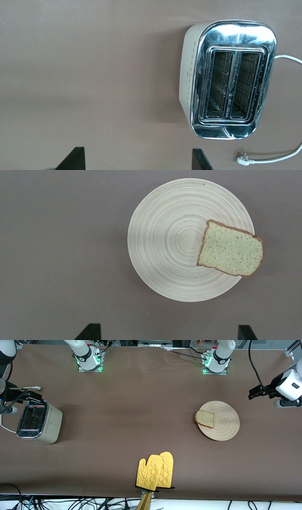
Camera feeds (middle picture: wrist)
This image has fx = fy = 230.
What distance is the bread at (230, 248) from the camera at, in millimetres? The depth is 540 mm.
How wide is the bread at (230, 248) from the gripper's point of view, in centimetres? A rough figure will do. It measures about 14 cm.
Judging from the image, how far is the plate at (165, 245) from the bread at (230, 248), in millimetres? It's about 157 mm.
